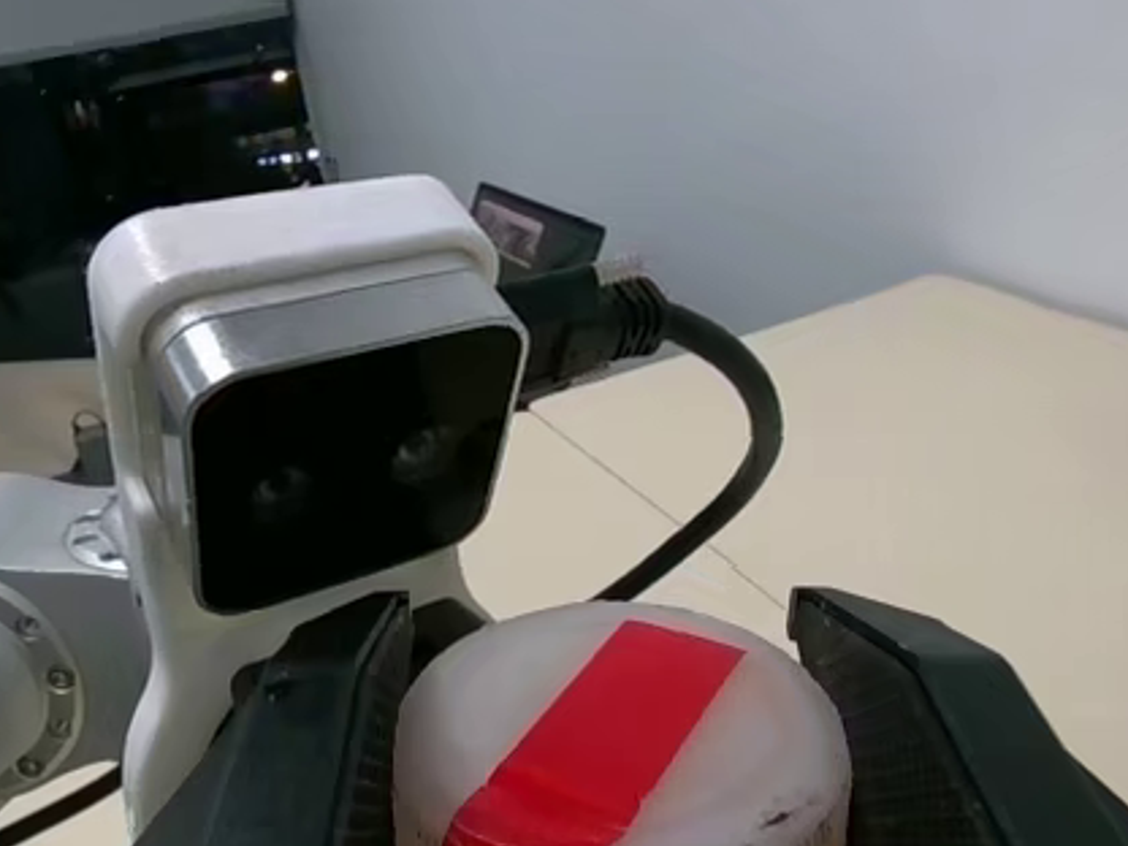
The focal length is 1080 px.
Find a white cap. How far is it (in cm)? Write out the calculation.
Position in the image: (625, 774)
Opposite edges: (399, 844), (841, 844)
Apparent span = 841 - 399 = 442 px
Actual span: about 3.4 cm
Distance = focal length * actual span / apparent span = 1080 * 3.4 / 442 = 8.3 cm
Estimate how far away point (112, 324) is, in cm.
11.6
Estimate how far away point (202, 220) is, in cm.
12.0
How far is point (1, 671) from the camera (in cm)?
19.6
